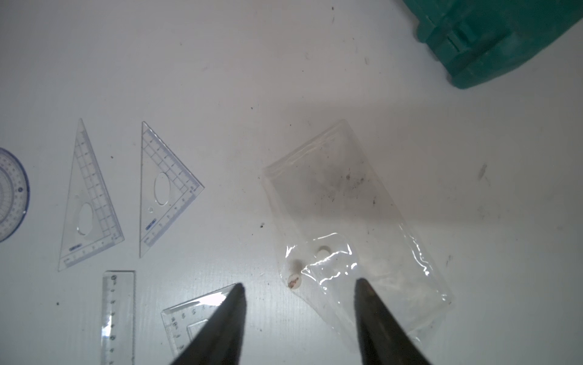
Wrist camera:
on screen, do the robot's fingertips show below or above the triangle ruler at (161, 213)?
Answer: below
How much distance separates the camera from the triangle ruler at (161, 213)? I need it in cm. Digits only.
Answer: 19.0
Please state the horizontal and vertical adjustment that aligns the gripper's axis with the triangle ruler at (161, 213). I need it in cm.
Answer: left by 12.7, then down by 2.4
